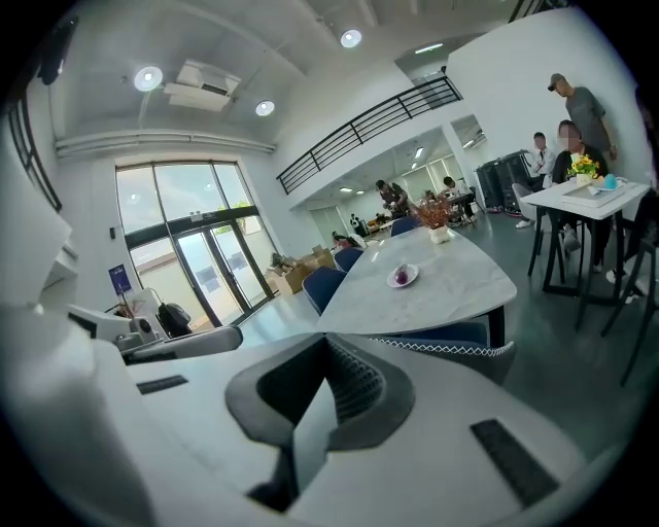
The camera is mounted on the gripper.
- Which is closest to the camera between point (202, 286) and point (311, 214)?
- Point (202, 286).
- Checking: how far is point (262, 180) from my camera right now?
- 15 feet.
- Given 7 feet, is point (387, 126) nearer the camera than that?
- No.
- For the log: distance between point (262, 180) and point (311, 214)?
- 8 feet.
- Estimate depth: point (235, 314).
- 11 feet.
